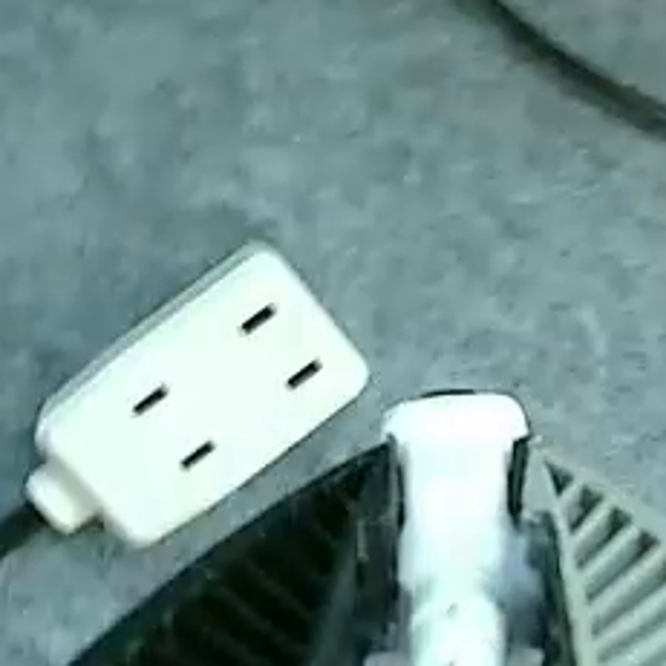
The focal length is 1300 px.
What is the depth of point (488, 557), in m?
0.125
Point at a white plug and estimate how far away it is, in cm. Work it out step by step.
Position in the image: (243, 367)
Endpoints: (47, 517), (322, 306)
Size in pixels = sqrt((322 - 47)^2 + (517 - 306)^2) = 347 px
True size ≈ 5.7 cm
Distance from the camera = focal length * true size / size in pixels = 1300 * 5.7 / 347 = 21.4 cm
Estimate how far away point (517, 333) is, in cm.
24.8
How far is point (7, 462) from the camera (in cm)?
22.2
